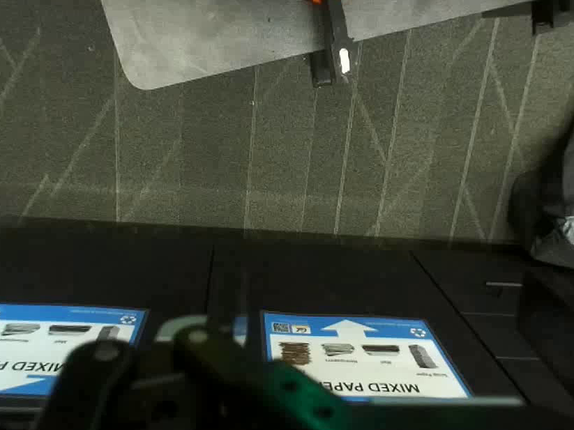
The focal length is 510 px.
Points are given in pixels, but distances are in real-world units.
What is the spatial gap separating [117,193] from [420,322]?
763 millimetres

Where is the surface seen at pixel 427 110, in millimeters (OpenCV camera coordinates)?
(332, -248, 1212)

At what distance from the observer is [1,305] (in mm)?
820

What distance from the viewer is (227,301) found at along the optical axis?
5.44 inches

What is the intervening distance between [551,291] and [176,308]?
0.777 metres

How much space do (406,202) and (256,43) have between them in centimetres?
91.1

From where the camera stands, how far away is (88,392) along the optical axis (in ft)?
0.312

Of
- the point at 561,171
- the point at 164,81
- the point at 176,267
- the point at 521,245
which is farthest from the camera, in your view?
the point at 521,245

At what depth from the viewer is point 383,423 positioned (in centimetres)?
8.4

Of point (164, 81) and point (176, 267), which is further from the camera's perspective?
point (176, 267)

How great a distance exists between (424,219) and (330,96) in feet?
1.301

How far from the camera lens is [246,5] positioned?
430mm

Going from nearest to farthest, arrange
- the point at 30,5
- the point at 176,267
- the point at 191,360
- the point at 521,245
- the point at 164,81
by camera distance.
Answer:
the point at 191,360
the point at 164,81
the point at 176,267
the point at 30,5
the point at 521,245

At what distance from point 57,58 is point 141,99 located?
19.5cm

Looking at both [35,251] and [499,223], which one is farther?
[499,223]

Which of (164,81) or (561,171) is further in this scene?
(561,171)

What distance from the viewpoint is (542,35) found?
1170mm

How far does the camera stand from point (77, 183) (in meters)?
1.216

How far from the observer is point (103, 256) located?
1.032 metres

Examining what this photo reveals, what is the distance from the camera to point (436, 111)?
1.213 metres

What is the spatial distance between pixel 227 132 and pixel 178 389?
3.672 feet

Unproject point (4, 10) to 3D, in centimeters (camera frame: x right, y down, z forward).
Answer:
(-59.8, -43.3, 108.3)

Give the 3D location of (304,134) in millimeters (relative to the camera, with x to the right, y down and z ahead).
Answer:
(41, -191, 1213)
